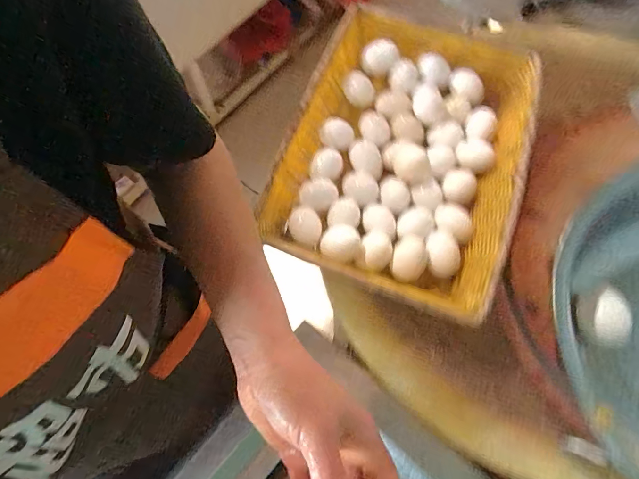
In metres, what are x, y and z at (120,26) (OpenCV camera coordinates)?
(-0.107, -0.115, 0.200)

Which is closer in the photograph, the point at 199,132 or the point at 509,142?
the point at 199,132

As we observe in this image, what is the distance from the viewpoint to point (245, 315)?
247mm

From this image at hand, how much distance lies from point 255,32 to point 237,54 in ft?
0.432

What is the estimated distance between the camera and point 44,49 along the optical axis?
197 mm

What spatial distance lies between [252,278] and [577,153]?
0.439 metres

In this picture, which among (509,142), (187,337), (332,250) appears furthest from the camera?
(509,142)

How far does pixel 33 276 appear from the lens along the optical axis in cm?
16.8

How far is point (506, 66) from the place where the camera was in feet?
1.811

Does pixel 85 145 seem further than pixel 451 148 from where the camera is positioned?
No

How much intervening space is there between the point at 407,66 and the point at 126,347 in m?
0.529

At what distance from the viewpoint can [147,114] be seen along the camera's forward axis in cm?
23.9

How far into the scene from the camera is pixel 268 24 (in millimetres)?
1538

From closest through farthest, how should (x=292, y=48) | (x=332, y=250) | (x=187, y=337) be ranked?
(x=187, y=337), (x=332, y=250), (x=292, y=48)

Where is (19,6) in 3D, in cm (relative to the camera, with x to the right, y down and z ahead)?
(-14.6, -11.3, 18.1)

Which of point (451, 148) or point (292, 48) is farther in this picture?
point (292, 48)

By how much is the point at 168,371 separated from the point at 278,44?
1.528 meters

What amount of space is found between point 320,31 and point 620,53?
123.8 centimetres

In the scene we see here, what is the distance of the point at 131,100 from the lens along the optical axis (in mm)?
230

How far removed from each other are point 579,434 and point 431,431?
15.0 cm

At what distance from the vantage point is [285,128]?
486 mm

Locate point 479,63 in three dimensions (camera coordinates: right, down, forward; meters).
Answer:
(0.241, -0.265, 0.571)

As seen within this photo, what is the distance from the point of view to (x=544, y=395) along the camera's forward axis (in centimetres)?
42.4
